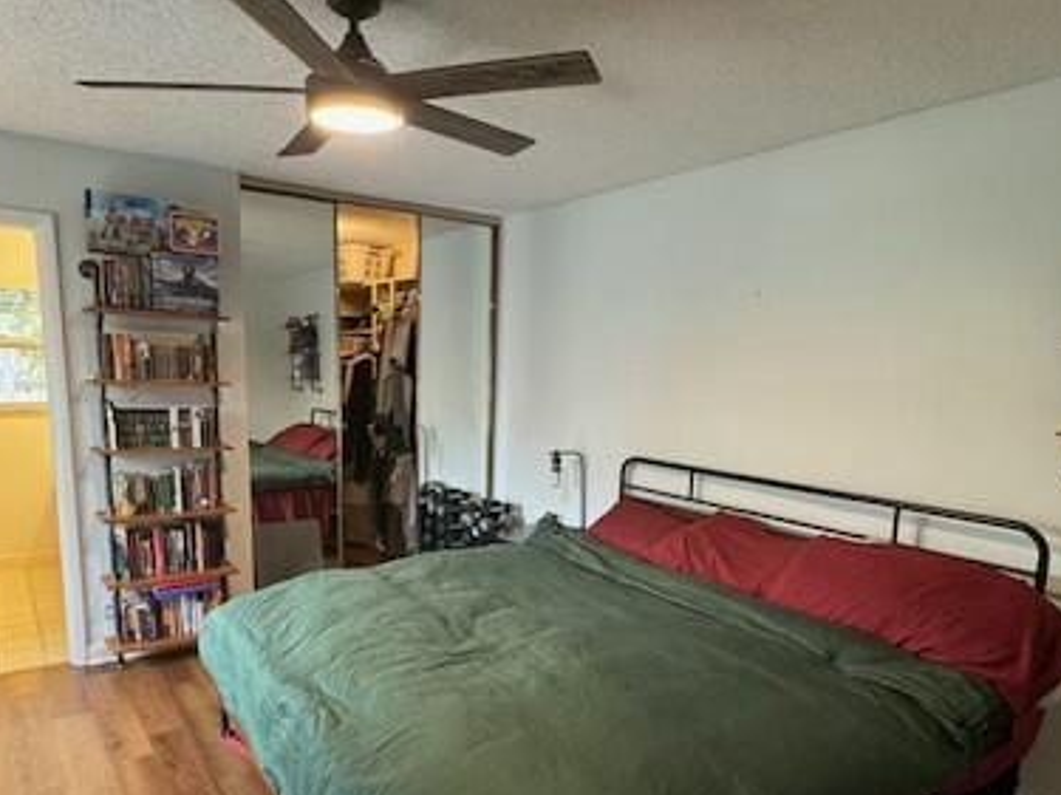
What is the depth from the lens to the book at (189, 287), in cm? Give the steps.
Opposite edges: (151, 283), (220, 283)
Physical size across the line of sight: about 31.9 cm
Apparent size = 220 - 151 = 69 px
Focal length: about 750 px
Distance = focal length * physical size / apparent size = 750 * 31.9 / 69 = 346.7 cm
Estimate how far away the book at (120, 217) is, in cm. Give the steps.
Opposite edges: (84, 218), (165, 218)
Physical size across the line of sight: about 36.1 cm
Apparent size = 165 - 84 = 81 px
Distance = focal length * physical size / apparent size = 750 * 36.1 / 81 = 334.3 cm
